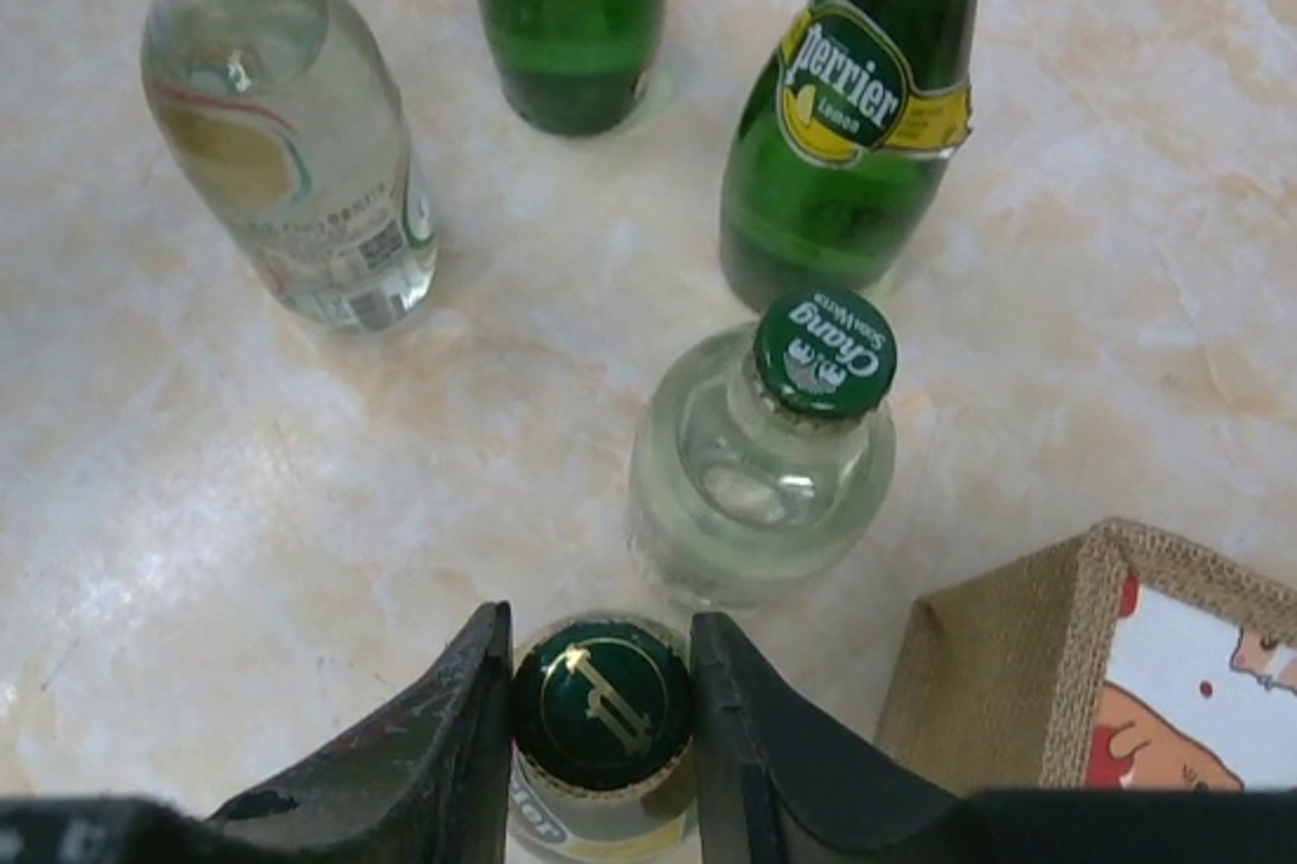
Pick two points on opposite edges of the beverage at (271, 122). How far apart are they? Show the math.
True size ≈ 6.1 cm
Edge pixels: (180, 166), (384, 68)
Size in the image = sqrt((384 - 180)^2 + (166 - 68)^2) = 226 px
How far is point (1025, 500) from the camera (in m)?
0.34
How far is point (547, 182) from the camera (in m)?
0.36
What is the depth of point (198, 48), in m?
0.21
